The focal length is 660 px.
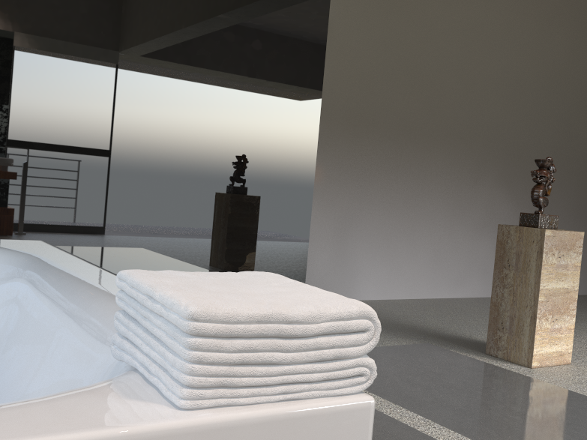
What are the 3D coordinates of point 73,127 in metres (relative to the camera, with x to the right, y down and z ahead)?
(-1.24, -0.52, 3.72)

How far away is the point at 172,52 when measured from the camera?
13.2ft

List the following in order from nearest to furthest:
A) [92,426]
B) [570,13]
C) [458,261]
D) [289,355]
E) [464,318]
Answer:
[92,426]
[289,355]
[464,318]
[458,261]
[570,13]

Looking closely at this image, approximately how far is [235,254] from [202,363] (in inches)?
141

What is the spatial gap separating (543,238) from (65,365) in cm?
256

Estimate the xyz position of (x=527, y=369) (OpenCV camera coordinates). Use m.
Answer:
(1.16, 0.74, 3.33)

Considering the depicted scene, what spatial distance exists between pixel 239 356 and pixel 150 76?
337 centimetres

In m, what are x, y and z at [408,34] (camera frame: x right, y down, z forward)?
(0.87, -1.41, 5.05)

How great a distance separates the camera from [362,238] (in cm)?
498

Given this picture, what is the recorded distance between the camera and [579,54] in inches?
247

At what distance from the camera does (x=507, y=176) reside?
5.83m

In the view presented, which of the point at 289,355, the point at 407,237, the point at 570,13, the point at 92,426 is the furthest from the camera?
the point at 570,13

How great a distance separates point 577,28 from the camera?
6.21 m

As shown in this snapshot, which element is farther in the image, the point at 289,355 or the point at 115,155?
the point at 115,155

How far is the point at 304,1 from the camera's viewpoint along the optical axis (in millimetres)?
4513

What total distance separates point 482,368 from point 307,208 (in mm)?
1821

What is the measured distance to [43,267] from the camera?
6.34 ft

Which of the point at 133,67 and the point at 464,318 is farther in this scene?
the point at 464,318

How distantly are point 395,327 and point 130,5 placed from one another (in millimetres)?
2487

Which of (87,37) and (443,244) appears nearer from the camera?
(87,37)

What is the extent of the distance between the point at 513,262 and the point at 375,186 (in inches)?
66.9

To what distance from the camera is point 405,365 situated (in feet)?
10.4

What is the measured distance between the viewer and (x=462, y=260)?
18.4 feet
